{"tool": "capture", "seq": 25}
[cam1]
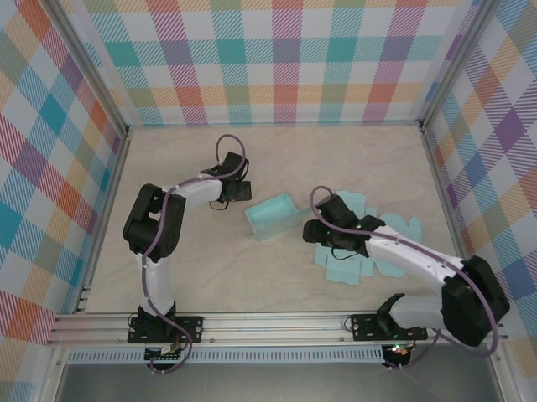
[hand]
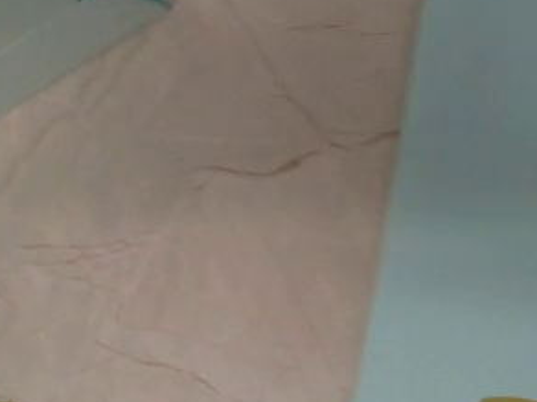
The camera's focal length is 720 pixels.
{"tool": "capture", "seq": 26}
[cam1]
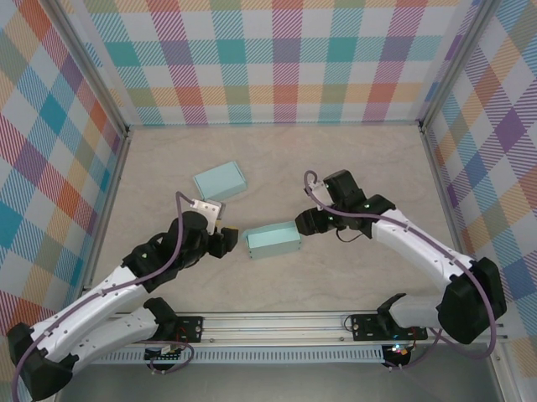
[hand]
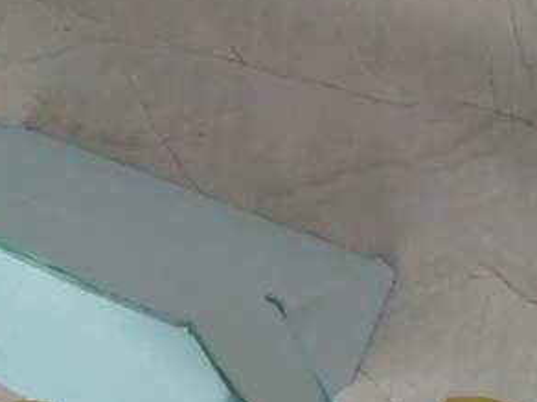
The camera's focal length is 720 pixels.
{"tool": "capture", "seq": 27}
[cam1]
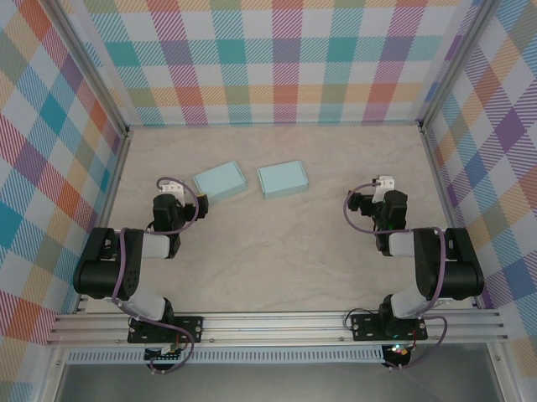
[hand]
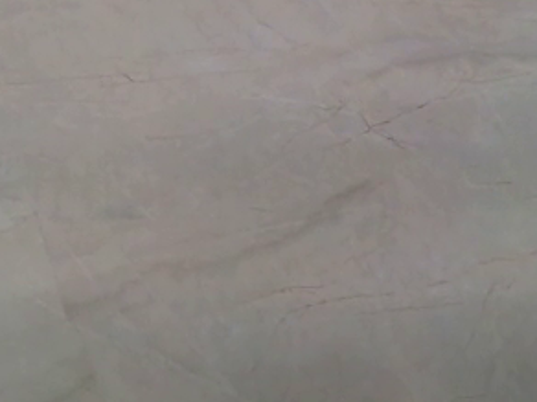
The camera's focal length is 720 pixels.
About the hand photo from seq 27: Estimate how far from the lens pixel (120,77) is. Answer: 0.254 metres
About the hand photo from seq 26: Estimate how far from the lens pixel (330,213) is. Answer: 0.237 metres
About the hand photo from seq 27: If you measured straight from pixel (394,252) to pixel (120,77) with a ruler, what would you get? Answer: 0.117 metres
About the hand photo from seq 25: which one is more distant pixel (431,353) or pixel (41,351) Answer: pixel (41,351)
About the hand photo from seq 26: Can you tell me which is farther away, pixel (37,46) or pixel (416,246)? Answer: pixel (37,46)
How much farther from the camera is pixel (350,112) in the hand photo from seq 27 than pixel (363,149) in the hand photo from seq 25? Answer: 0.076 metres
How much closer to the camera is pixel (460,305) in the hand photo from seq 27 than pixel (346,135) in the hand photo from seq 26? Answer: 0.045 metres
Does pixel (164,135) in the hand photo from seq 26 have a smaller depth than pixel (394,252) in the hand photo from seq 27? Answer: no
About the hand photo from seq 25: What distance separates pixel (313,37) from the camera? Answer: 0.162 metres
